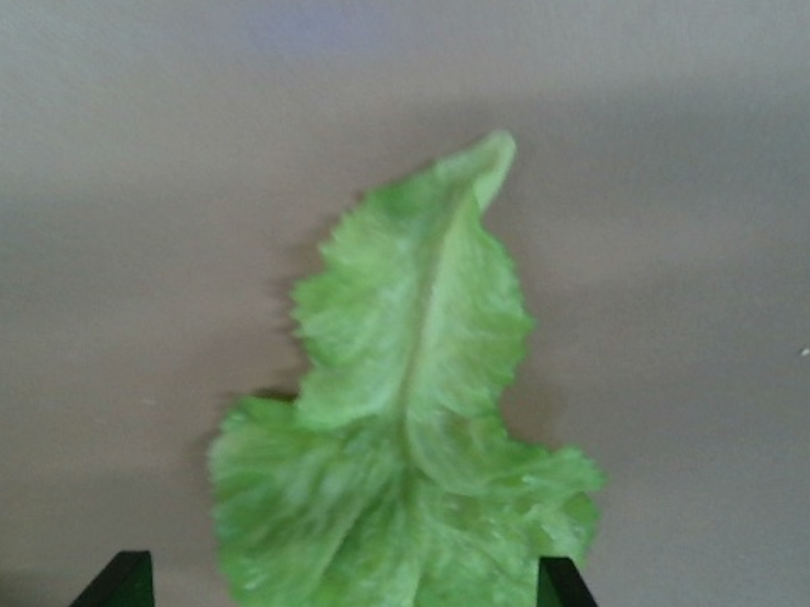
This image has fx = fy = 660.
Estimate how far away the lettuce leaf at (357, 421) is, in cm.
18.3
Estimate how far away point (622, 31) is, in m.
0.164
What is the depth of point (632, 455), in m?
0.211
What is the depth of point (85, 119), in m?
0.161
